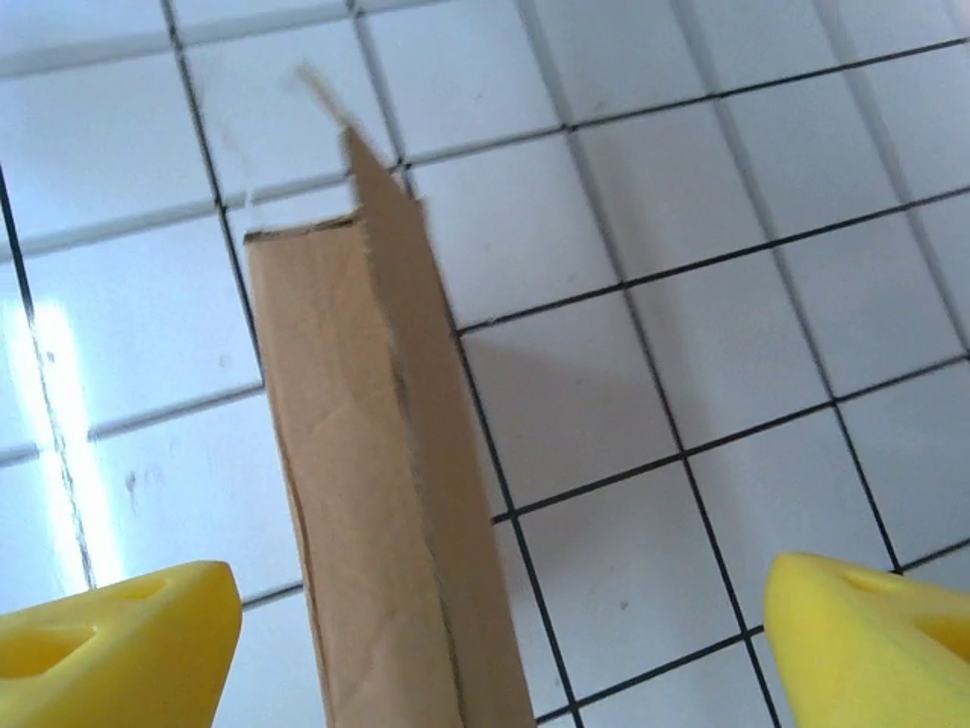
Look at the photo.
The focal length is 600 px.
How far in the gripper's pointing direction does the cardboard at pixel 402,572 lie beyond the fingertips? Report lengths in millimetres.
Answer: The cardboard at pixel 402,572 is 46mm ahead.
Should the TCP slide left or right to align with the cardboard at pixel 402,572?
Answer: Left, judging by the image.
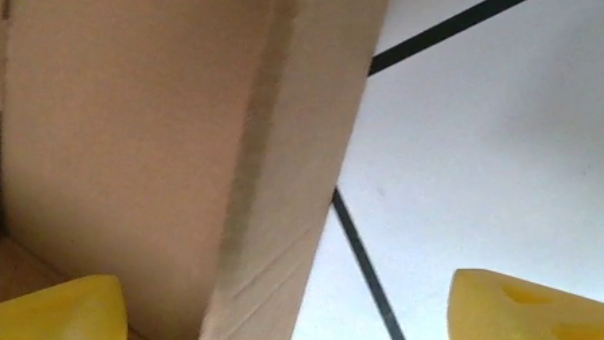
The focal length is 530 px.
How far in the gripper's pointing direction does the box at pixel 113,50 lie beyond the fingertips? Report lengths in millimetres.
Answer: The box at pixel 113,50 is 104mm ahead.
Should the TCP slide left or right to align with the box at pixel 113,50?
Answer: Left, judging by the image.
